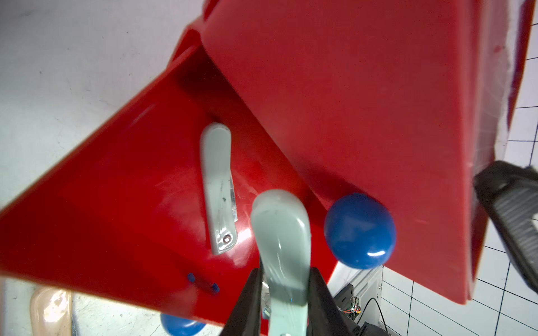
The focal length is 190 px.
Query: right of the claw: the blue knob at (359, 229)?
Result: Yep
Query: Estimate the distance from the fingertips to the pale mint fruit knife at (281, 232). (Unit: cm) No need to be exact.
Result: The gap between the jaw tips and the pale mint fruit knife at (281, 232) is about 3 cm.
